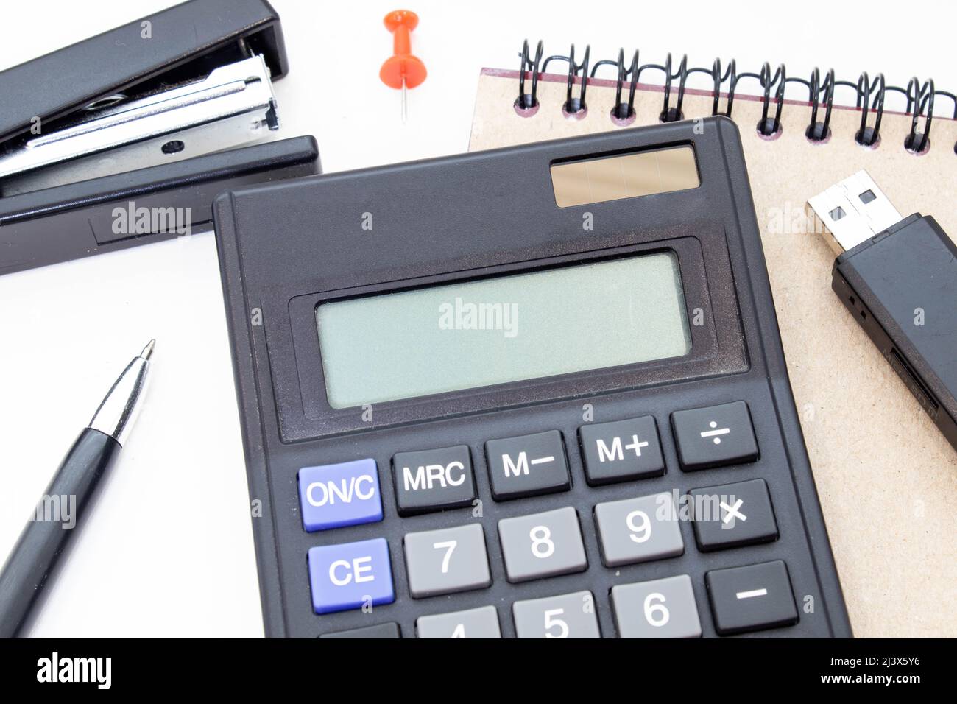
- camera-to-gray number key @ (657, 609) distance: 26.0 centimetres
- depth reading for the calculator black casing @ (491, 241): 28.1 centimetres
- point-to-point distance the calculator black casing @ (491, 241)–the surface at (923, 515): 9.6 centimetres
